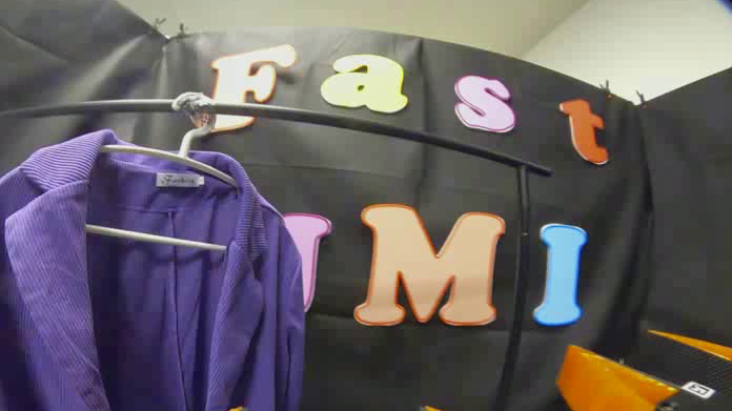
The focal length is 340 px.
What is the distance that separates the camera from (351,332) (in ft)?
2.308

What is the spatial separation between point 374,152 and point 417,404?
2.304 ft

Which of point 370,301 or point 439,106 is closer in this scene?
point 370,301

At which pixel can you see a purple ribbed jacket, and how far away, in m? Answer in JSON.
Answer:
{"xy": [116, 327], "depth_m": 0.267}

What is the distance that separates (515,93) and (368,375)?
0.986 metres

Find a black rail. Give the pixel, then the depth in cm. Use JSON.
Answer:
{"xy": [337, 118], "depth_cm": 37.8}

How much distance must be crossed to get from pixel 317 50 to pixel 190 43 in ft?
1.627

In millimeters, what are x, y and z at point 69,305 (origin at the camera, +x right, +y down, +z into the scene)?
(-209, 70, 159)

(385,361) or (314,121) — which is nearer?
(314,121)

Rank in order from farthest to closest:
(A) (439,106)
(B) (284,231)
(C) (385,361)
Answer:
1. (A) (439,106)
2. (C) (385,361)
3. (B) (284,231)

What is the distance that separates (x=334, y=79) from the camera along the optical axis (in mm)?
879

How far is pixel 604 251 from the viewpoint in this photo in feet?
2.552

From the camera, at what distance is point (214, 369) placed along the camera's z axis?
0.299 metres

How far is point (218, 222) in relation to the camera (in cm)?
36.6

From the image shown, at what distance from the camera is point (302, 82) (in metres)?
0.881

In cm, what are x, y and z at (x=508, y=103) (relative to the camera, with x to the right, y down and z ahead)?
(42.2, -35.7, 90.0)

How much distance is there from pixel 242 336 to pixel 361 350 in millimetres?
435

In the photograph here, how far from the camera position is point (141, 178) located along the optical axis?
0.285m

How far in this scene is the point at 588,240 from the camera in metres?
0.784
